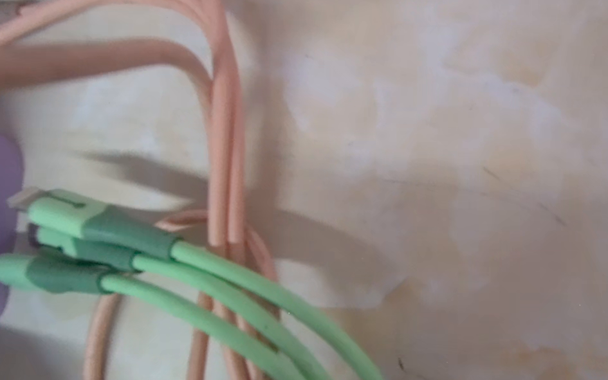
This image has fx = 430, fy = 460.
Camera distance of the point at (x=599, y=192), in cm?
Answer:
8.4 cm.
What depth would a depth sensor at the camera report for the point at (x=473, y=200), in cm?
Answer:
9.4 cm.
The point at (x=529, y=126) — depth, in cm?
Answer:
9.0 cm.
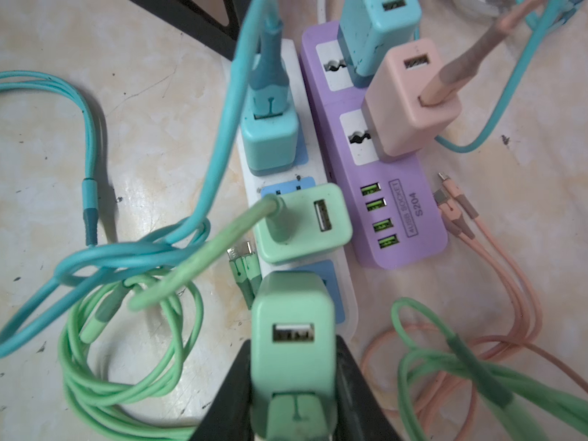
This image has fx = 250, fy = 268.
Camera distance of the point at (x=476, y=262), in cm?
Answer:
18.1 cm.
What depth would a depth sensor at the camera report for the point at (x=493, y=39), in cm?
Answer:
7.4 cm.
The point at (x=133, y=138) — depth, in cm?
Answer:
17.8 cm.
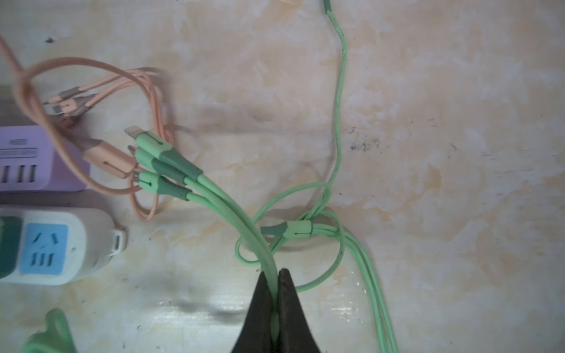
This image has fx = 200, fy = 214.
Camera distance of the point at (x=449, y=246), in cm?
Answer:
16.5 cm.
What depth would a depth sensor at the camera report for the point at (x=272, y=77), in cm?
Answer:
18.9 cm.
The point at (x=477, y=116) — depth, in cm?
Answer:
17.8 cm.
